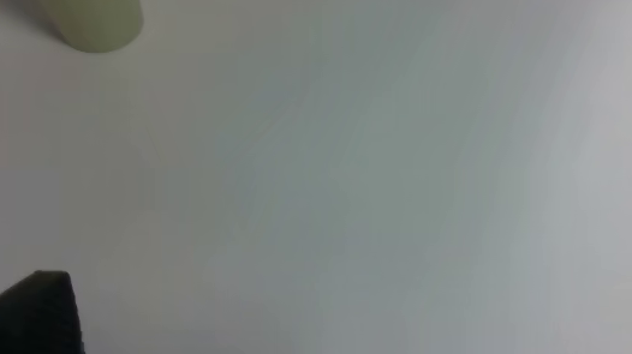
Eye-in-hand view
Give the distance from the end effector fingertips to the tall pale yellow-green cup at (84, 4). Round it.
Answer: about 37 cm
